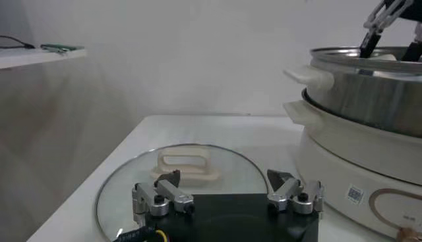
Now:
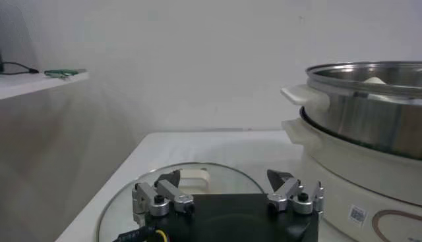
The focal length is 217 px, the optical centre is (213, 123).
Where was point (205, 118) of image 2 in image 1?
[205, 100]
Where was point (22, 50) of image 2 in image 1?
[16, 24]
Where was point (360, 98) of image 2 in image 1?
[365, 76]
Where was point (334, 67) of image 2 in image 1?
[339, 51]
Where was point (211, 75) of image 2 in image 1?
[213, 57]
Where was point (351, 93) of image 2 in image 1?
[356, 70]
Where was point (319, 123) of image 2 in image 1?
[321, 104]
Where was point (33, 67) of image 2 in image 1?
[29, 42]
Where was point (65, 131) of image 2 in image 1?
[63, 111]
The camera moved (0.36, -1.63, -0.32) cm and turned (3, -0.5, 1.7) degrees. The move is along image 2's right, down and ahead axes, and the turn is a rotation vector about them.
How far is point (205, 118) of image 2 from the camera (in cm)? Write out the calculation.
In image 1: (205, 100)
Lens distortion: small
Corrected for the turn = (205, 100) rotated by (-3, 0.5, -1.7) degrees = (206, 112)
Disparity in y = 112 - 118 = -6 px, too small to triangulate
Estimated depth ≈ 68.6 cm
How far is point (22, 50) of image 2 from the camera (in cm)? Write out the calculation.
In image 1: (16, 24)
Lens distortion: small
Corrected for the turn = (16, 24) rotated by (-3, 0.5, -1.7) degrees = (21, 44)
Disparity in y = 44 - 50 = -6 px, too small to triangulate
Estimated depth ≈ 63.9 cm
